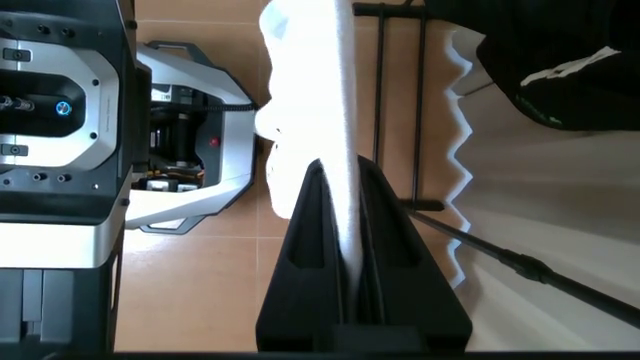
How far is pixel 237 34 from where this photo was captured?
123.2 centimetres

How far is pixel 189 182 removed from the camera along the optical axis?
1.022 m

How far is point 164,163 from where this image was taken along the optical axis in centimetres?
100.3

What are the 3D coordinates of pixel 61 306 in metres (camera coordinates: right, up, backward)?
(-0.293, -0.142, -0.363)

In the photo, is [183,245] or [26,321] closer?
[26,321]

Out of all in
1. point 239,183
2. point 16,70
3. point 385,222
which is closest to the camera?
point 385,222

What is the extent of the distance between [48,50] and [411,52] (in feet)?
3.779

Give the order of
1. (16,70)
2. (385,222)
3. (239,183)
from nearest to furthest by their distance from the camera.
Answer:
(385,222) → (16,70) → (239,183)

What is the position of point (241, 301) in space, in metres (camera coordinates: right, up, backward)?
(-0.304, -0.477, -1.284)

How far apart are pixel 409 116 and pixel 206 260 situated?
0.976m

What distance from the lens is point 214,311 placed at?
1284mm

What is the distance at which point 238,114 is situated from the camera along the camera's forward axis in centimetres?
100.1

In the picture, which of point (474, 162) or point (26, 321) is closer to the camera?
point (26, 321)

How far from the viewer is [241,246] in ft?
4.150

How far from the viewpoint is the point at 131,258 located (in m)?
1.259

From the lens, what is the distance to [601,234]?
634 mm

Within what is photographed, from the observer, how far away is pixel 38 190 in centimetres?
37.5

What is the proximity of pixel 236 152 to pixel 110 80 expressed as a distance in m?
0.629

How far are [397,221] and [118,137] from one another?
0.409m

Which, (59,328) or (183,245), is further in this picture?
(183,245)

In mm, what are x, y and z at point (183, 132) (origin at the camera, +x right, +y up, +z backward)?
(-425, 156, -1019)

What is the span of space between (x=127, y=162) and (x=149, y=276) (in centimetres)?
103.2

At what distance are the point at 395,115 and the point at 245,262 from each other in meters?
0.823
